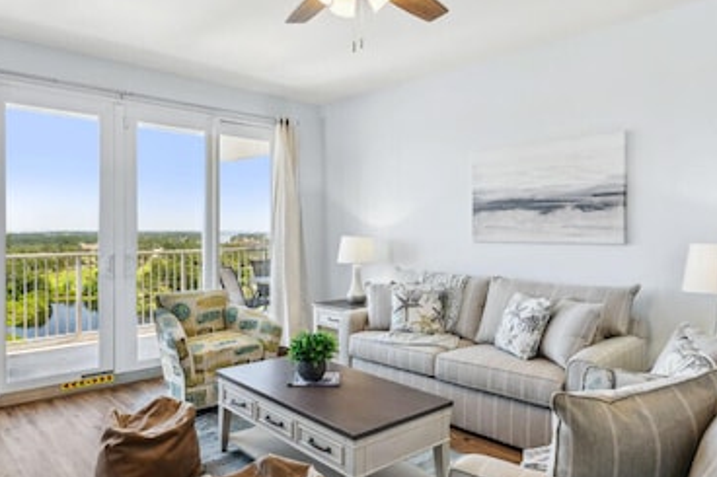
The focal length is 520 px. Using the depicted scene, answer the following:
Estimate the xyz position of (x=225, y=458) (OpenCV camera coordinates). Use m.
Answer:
(-0.73, 1.19, 2.76)

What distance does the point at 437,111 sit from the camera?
454cm

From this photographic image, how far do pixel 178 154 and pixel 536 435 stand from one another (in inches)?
139

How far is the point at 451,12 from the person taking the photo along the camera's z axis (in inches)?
127

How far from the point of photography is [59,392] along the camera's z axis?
3795 mm

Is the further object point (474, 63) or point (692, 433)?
point (474, 63)

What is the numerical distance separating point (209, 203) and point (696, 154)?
12.1 ft

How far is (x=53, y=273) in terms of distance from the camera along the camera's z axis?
4.15 metres

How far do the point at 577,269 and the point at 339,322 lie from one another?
5.87 feet

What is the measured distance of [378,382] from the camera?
8.93 feet

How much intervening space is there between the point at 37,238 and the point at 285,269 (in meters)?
2.15

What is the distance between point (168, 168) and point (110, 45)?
1.09 m

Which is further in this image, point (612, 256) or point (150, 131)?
point (150, 131)

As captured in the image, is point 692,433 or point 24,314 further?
point 24,314

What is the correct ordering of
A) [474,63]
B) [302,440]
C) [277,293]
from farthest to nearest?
[277,293], [474,63], [302,440]

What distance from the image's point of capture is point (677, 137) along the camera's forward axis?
329 centimetres

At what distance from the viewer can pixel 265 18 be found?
128 inches

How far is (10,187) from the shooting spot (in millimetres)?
3637

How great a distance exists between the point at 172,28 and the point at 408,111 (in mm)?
2204

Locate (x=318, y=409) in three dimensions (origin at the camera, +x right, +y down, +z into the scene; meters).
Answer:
(-0.18, 0.76, 2.30)

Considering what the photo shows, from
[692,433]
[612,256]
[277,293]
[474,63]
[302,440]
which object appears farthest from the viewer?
[277,293]

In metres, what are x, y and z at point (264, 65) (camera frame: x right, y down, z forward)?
(-0.78, -1.41, 4.19)

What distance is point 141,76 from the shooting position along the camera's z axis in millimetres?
4208
